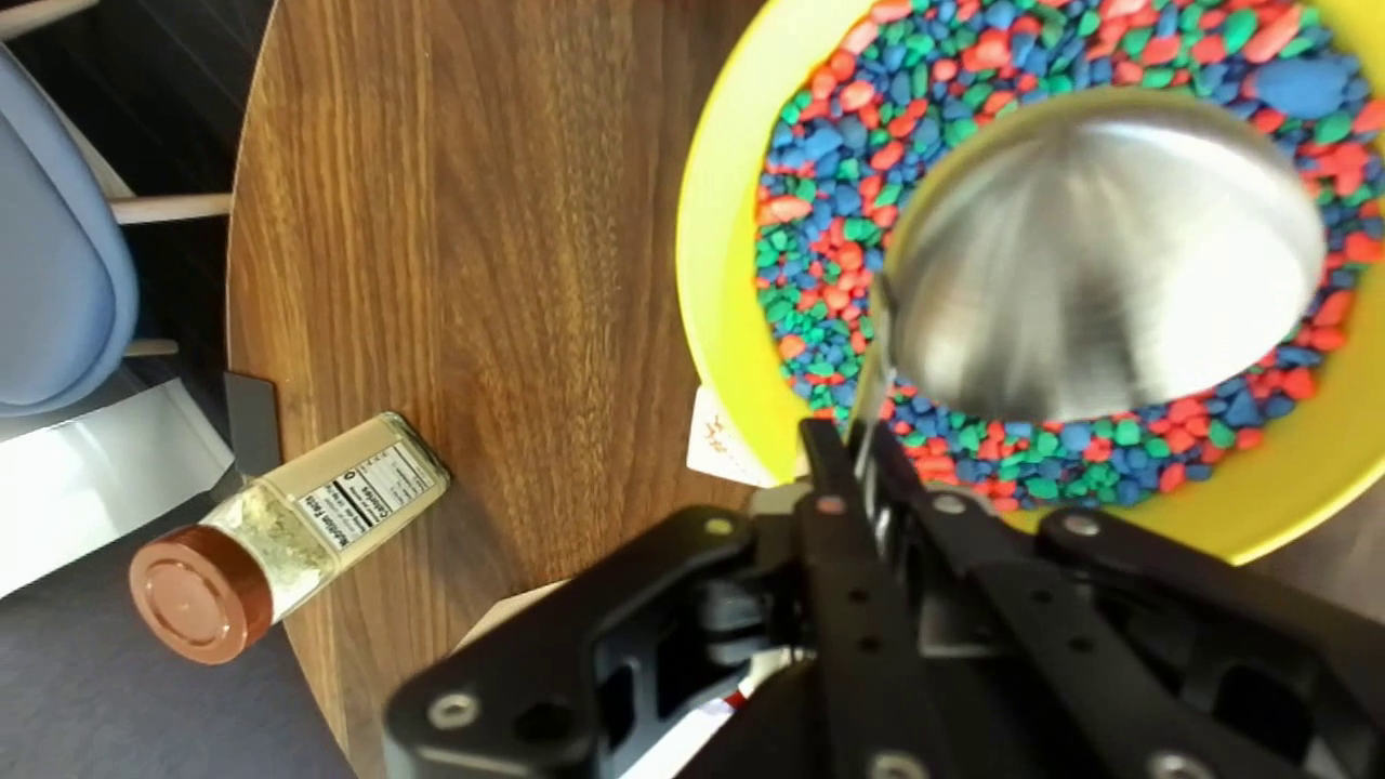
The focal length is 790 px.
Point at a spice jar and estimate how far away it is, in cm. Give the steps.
Position in the image: (233, 569)
Endpoints: (248, 483), (325, 584)
Size in the image = √((325 − 248)² + (584 − 483)²) = 127 px
Physical size ≈ 4.3 cm
Depth = focal length × physical size / size in the image = 790 × 4.3 / 127 = 26.7 cm
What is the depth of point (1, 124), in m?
1.098
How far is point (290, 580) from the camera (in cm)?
26.2
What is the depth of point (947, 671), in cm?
9.5
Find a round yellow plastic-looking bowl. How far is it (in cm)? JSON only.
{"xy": [1281, 485], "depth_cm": 19.1}
